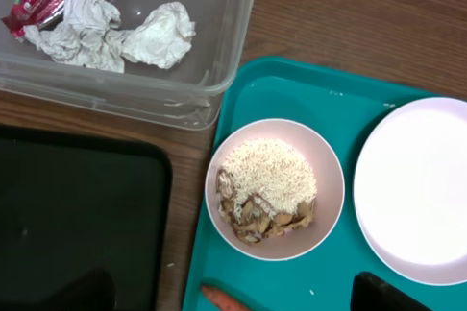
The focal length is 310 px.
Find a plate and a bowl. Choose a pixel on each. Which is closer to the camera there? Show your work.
Plate: pixel (439, 181), depth: about 32.8 cm
Bowl: pixel (285, 248), depth: about 27.7 cm
Comparison: 27.7 < 32.8
Answer: bowl
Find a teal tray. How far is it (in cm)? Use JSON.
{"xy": [336, 101], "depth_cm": 32.0}
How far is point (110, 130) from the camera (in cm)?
29.6
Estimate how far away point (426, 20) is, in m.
0.336
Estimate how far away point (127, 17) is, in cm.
29.7
